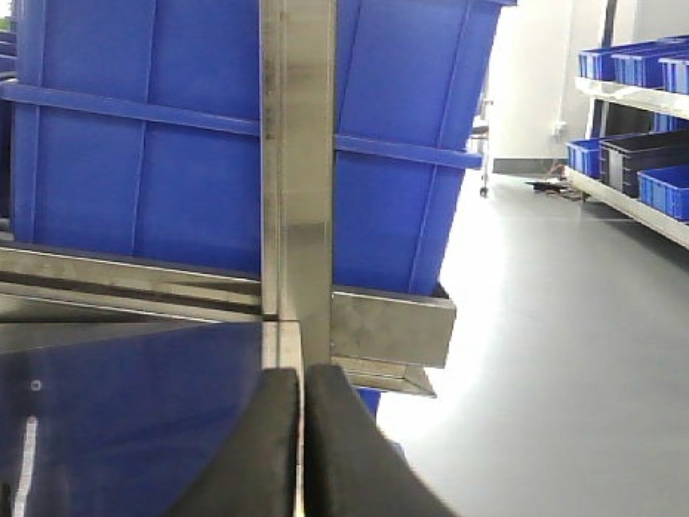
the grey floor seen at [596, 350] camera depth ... 2.4 m
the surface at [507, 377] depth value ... 2.2 m
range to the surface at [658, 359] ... 2.3 m
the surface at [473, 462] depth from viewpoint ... 1.8 m
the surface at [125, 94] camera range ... 0.7 m
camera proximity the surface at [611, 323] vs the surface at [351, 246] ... The surface at [351, 246]
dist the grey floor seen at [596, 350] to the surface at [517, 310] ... 0.3 m
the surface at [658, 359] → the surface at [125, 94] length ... 2.1 m
